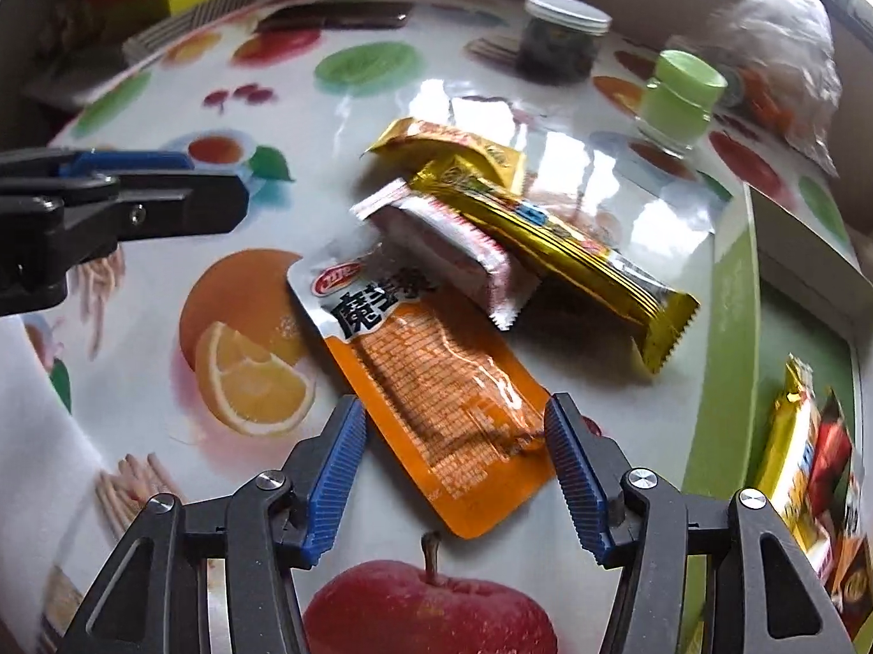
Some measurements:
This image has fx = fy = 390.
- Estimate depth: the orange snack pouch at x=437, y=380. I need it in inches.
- roughly 5 in
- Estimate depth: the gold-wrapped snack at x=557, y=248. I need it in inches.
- roughly 6 in
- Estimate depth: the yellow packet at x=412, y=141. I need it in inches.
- roughly 7 in
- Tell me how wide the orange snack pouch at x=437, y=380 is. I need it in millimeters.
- roughly 53 mm
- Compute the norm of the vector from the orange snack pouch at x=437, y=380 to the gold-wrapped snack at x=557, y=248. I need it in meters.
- roughly 0.06 m
